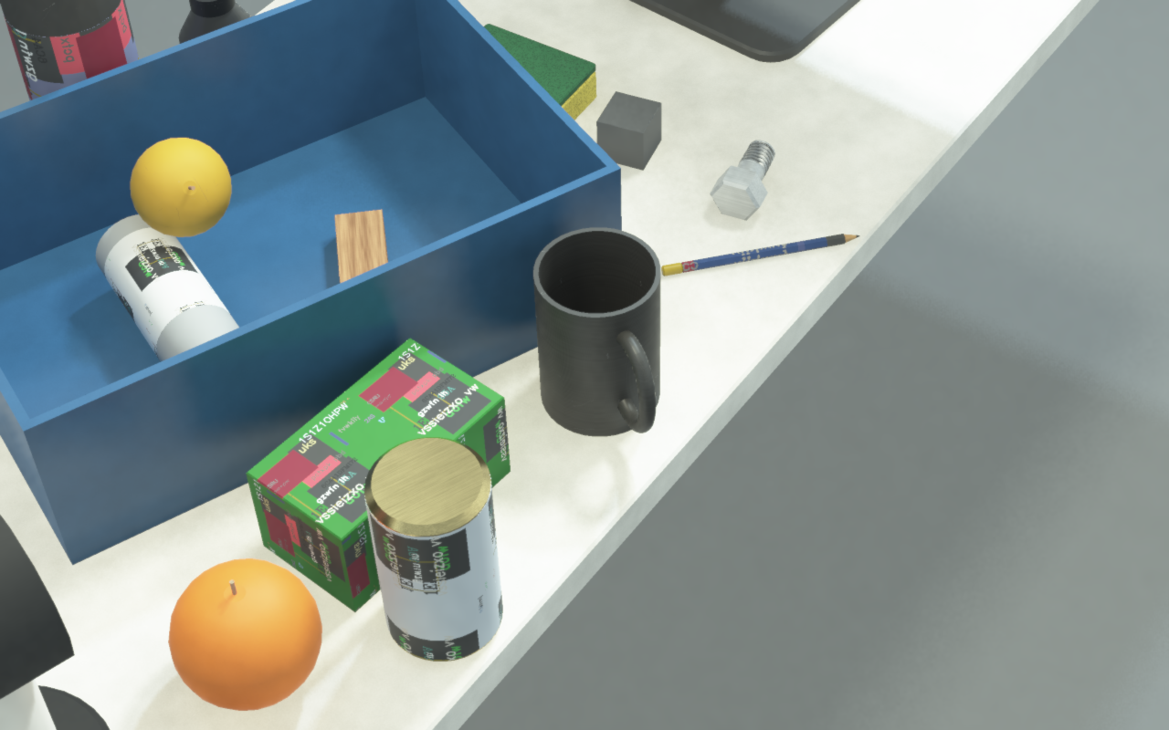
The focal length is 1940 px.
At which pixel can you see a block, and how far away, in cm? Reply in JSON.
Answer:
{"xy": [630, 130], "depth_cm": 132.2}

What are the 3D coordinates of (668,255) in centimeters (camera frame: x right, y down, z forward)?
(5.6, -7.3, 128.8)

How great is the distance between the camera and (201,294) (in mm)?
1201

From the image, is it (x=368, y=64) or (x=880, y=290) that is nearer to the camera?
(x=368, y=64)

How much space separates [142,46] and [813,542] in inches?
49.31

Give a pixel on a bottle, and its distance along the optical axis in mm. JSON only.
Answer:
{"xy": [161, 287], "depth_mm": 1202}

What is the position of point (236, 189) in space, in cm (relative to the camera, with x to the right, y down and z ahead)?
(-24.0, -12.1, 133.8)

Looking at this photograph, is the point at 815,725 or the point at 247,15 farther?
the point at 815,725

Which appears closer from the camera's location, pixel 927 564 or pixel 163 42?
pixel 927 564

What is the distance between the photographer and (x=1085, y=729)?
1.955 metres

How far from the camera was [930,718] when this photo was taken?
1968 millimetres

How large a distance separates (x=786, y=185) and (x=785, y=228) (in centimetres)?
4.3

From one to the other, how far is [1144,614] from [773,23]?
3.016 feet

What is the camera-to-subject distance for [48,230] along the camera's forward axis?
1290 millimetres

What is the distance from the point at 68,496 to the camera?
1.089 m

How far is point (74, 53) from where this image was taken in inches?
48.47

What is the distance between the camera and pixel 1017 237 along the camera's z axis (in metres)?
2.437

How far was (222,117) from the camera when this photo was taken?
131.0cm

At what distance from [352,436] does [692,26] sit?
50.0 cm
